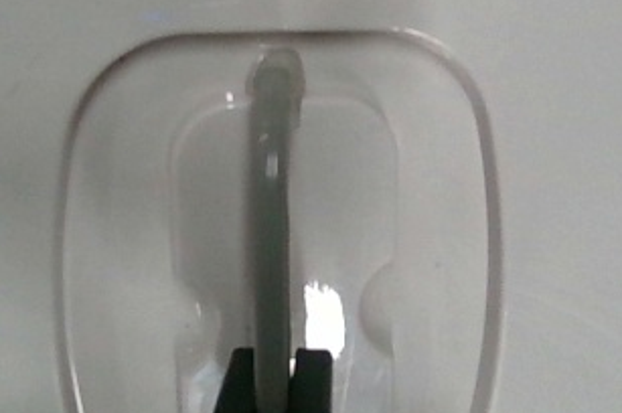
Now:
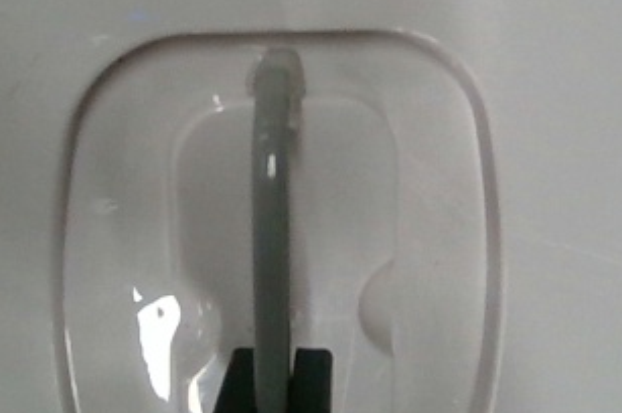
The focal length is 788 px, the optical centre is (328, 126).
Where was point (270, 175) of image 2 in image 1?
moved
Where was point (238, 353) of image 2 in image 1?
on the gripper
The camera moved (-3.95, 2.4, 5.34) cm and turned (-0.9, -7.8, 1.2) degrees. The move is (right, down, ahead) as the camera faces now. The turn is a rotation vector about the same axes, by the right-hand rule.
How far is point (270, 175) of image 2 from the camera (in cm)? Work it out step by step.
Match in image 1: it moved, so can't triangulate
Estimated depth ≈ 17.0 cm
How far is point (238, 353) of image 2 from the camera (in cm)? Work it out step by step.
Match in image 1: it moves with the camera, so can't triangulate
Estimated depth ≈ 15.8 cm
